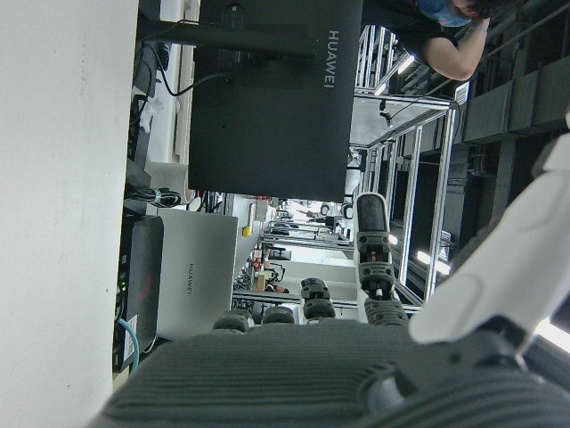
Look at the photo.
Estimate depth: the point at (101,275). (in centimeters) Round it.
53 centimeters

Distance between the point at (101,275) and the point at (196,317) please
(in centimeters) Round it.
43 centimeters

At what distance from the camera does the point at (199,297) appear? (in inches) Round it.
36 inches

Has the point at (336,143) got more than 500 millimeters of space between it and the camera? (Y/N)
Y

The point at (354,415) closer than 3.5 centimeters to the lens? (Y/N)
N

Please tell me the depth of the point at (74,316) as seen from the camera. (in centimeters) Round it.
48 centimeters

